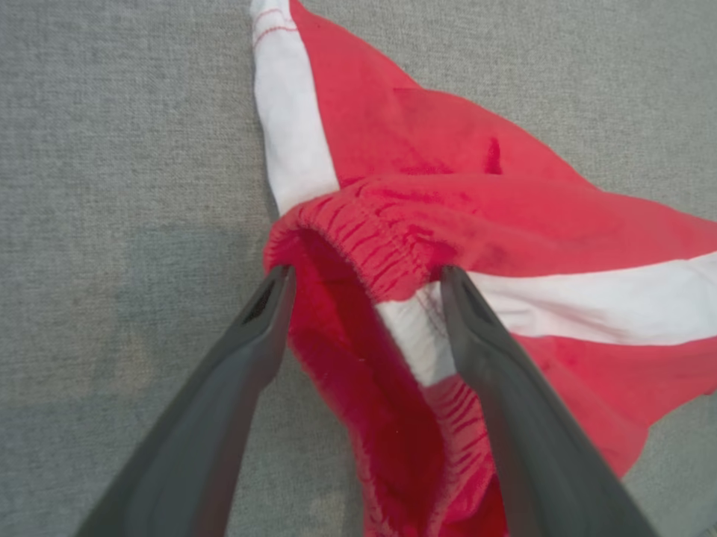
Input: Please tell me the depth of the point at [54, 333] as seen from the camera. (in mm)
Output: 111 mm, roughly.
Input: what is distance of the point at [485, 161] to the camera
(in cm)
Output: About 14.6 cm.
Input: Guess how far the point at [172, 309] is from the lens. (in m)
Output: Roughly 0.122 m.
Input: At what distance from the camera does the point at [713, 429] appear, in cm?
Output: Around 22.7 cm.
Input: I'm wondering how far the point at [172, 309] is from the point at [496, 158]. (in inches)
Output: Around 5.3 in, point to point.
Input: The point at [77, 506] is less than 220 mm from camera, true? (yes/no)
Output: yes
